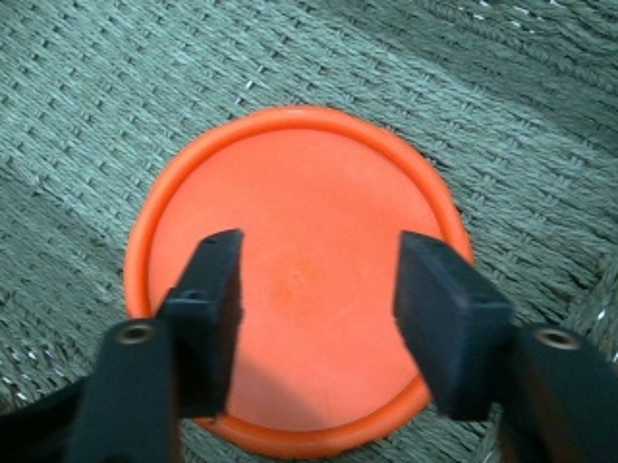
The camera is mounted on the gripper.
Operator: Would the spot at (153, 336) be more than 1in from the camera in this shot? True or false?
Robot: True.
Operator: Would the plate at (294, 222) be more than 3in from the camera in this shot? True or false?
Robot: True.
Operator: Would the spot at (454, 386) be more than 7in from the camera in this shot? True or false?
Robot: False.
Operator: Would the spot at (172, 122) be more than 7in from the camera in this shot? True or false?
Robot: True.
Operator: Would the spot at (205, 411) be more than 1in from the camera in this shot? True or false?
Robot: True.
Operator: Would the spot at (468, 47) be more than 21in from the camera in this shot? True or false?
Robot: False.
